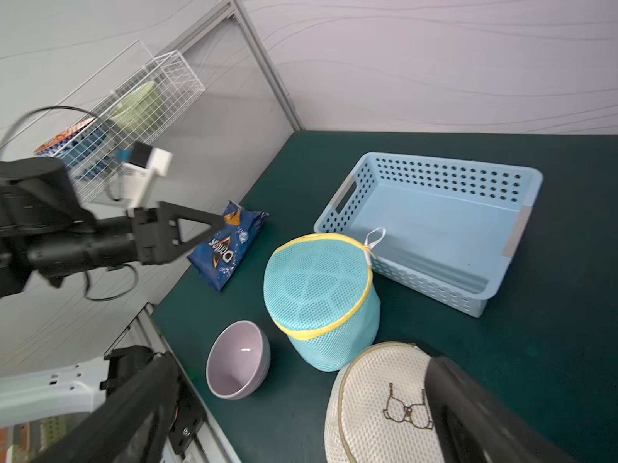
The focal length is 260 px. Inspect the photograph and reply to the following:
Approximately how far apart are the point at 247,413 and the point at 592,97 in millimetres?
760

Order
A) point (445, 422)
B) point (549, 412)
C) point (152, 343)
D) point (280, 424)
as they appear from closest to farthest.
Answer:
point (445, 422) < point (549, 412) < point (280, 424) < point (152, 343)

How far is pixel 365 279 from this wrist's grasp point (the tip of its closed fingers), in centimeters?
27.4

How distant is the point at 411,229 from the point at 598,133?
0.35 metres

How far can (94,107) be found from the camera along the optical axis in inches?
22.10

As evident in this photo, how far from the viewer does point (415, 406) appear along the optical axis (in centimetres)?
31.8

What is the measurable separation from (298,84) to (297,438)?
0.85 m

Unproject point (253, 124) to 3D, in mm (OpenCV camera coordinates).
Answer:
(-187, -336, 857)

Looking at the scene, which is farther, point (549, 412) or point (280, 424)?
point (280, 424)

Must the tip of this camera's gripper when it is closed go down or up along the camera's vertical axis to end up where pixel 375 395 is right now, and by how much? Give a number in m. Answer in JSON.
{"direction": "down", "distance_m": 0.142}

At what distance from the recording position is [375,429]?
31.1cm

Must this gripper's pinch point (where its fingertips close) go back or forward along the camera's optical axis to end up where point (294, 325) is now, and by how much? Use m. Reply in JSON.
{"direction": "forward", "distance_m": 0.242}

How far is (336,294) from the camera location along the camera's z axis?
0.35 m

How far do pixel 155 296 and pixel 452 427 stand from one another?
85.6 cm

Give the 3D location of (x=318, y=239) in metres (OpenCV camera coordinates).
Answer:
(0.014, 0.011, 0.415)

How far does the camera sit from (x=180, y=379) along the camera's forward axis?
1.756 feet

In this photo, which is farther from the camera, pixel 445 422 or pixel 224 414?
pixel 224 414

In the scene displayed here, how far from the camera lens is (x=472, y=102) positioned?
56.5cm

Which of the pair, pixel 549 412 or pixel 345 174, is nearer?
pixel 549 412

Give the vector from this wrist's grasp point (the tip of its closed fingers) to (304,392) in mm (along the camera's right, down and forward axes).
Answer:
(-5, 195, 332)

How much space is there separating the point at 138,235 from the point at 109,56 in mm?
517

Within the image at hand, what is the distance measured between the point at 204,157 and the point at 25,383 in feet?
1.93

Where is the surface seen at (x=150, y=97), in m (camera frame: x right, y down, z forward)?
(-0.353, -0.280, 0.557)

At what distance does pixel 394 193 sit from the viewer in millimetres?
588

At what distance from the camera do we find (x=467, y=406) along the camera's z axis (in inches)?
3.00

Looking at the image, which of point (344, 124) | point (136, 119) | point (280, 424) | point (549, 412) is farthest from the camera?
point (344, 124)

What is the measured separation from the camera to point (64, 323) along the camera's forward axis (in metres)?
0.63
